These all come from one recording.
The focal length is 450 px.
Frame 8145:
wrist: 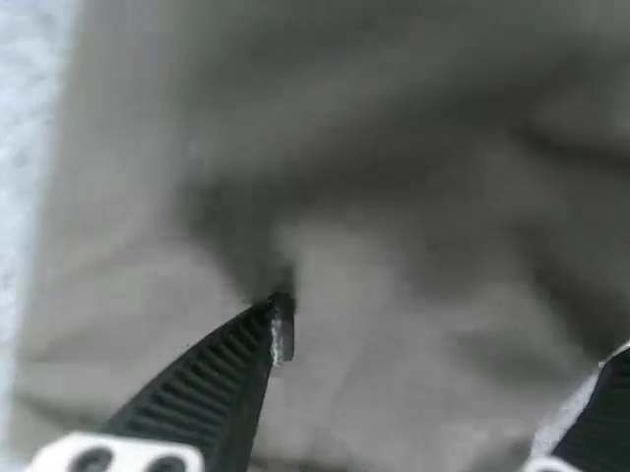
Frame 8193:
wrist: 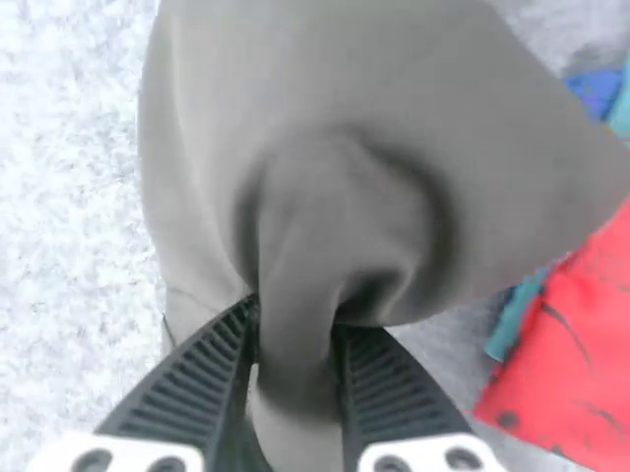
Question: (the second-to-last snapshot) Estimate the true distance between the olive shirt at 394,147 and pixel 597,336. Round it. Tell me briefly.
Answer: About 9 cm, straight-line.

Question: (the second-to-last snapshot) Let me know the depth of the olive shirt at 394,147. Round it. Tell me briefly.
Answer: Approximately 12 cm.

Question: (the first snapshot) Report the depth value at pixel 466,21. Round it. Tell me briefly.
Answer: 11 cm.

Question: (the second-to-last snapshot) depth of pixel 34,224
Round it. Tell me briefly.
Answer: Estimated at 15 cm.

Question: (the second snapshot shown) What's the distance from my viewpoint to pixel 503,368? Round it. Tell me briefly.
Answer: Pixel 503,368 sits about 20 cm away.

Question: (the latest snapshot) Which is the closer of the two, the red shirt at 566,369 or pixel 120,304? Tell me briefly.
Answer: The red shirt at 566,369, it seems.

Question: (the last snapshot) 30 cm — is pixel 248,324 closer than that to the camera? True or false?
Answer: true

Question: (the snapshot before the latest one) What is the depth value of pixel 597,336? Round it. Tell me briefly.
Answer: 14 cm or so.

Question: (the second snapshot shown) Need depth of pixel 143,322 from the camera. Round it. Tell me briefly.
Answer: Its depth is about 27 cm.

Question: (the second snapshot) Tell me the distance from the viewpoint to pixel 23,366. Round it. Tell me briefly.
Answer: Pixel 23,366 sits about 28 cm away.

